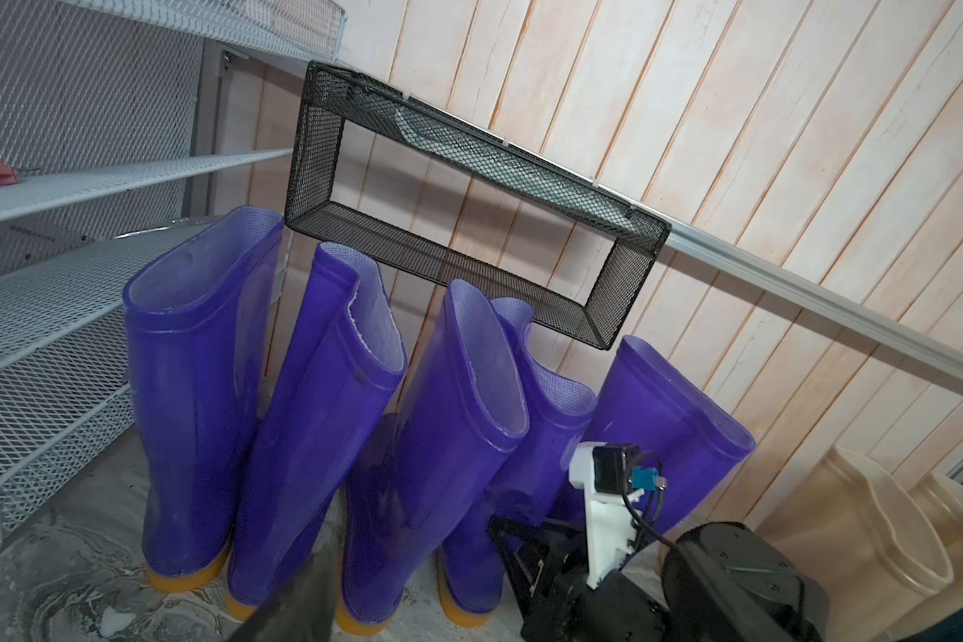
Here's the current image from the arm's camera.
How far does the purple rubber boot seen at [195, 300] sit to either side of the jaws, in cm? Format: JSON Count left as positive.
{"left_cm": 17}
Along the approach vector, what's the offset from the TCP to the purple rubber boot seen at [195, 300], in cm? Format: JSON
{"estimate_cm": 15}
